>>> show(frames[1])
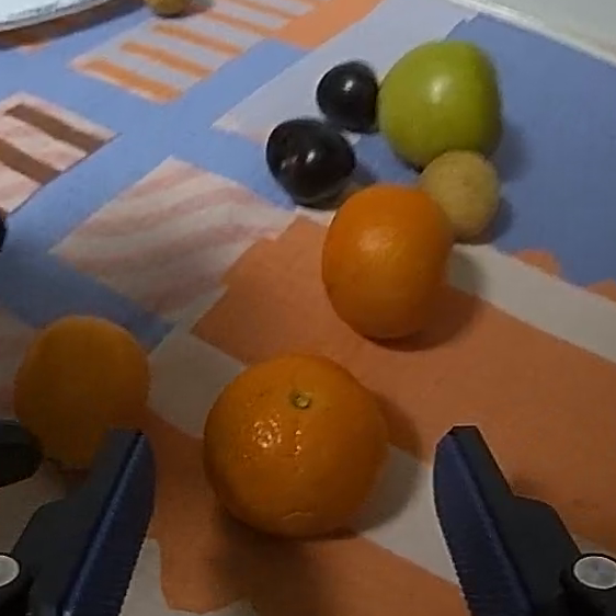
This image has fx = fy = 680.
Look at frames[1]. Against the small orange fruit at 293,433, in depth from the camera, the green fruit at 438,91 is farther.
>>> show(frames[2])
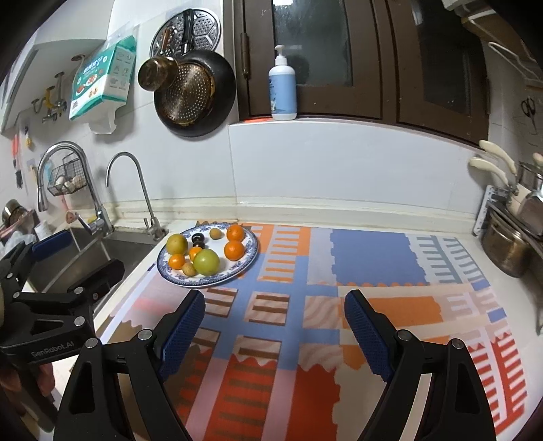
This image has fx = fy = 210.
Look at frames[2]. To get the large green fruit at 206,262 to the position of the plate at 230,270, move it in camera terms 1.6 in to the right, 0.6 in down and 0.7 in forward.
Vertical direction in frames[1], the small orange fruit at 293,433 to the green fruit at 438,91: up.
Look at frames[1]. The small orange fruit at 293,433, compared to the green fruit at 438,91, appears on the left side in the image.
